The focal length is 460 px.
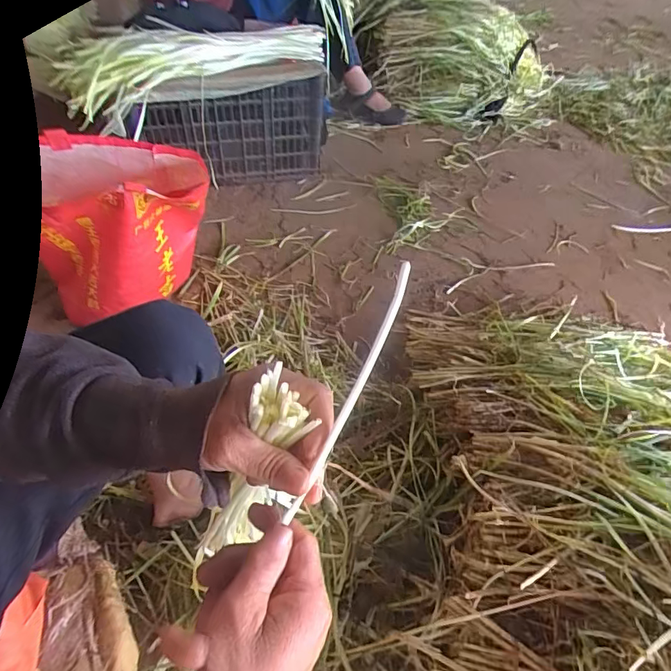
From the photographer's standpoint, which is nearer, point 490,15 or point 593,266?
point 593,266

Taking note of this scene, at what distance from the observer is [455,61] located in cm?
157.9

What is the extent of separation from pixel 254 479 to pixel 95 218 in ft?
2.263

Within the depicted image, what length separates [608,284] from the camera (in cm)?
121.3

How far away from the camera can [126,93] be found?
1.016 metres

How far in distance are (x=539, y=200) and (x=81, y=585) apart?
147.8 cm

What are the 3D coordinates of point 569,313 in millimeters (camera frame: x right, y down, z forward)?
(538, -50, 1059)

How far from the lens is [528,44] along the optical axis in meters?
1.743

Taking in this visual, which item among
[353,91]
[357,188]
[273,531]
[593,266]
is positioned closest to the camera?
[273,531]

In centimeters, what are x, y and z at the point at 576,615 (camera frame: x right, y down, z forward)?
(25.6, 29.8, 49.0)

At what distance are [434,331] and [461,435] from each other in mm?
327

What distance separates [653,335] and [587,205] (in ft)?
1.716

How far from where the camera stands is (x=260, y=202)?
129.6cm

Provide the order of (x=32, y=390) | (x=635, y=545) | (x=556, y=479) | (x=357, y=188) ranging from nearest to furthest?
(x=32, y=390) < (x=635, y=545) < (x=556, y=479) < (x=357, y=188)

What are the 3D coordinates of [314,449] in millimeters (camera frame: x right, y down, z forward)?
(-12, 68, 275)

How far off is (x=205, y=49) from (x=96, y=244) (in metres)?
0.607

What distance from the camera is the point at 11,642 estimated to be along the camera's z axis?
46.9 centimetres

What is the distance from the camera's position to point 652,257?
4.229 ft

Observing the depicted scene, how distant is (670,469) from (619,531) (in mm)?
132

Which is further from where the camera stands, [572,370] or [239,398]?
[572,370]

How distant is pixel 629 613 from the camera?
476mm

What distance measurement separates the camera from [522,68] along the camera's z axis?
176.3cm

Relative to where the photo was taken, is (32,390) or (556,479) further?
(556,479)
